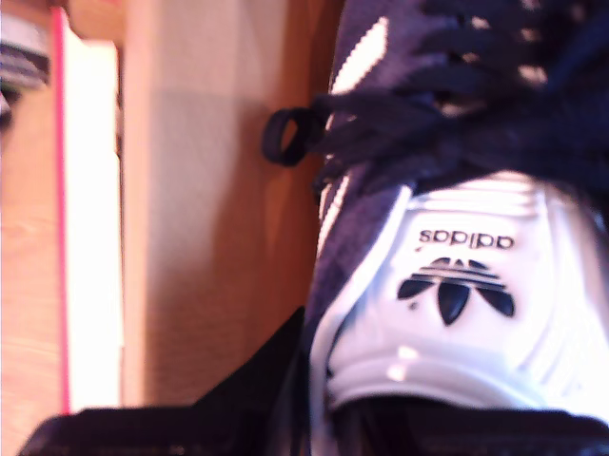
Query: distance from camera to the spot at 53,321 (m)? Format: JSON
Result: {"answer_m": 0.390}
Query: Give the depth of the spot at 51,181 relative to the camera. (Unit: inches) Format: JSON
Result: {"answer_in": 15.7}
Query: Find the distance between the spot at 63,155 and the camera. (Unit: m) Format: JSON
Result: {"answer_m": 0.315}
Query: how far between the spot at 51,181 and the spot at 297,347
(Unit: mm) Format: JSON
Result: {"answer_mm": 382}
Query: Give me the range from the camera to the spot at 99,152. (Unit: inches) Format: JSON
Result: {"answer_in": 12.6}
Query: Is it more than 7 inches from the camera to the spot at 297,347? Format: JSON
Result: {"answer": false}
